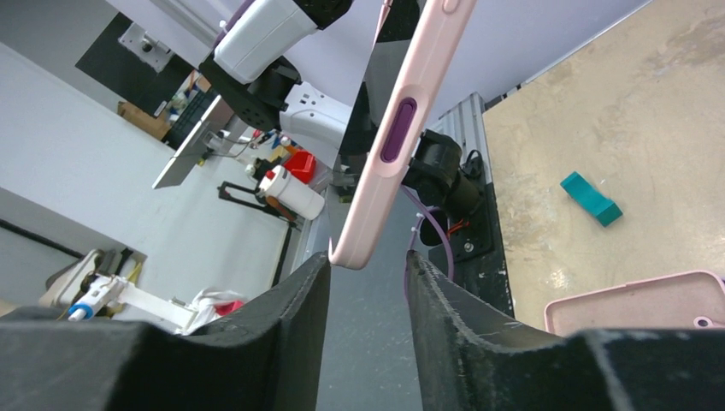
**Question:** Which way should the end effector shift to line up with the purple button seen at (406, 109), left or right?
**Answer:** Right

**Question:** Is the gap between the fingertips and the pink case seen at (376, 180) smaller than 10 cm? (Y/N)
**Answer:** Y

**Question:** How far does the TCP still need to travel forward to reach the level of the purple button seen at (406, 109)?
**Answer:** Roughly 0.3 in

